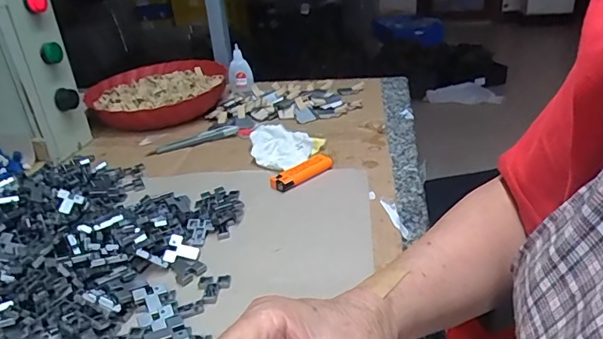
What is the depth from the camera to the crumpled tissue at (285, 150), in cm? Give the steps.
Edge pixels: (251, 147), (313, 147)
Real span across the view ≈ 8.1 cm
Apparent span = 313 - 251 = 62 px
Focal length ≈ 460 px
Distance = focal length · real span / apparent span = 460 · 8.1 / 62 = 60.1 cm
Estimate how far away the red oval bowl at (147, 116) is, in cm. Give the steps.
Edge pixels: (84, 103), (227, 71)
Real span across the view ≈ 25.9 cm
Apparent span = √((227 - 84)² + (103 - 71)²) = 147 px
Distance = focal length · real span / apparent span = 460 · 25.9 / 147 = 81.0 cm
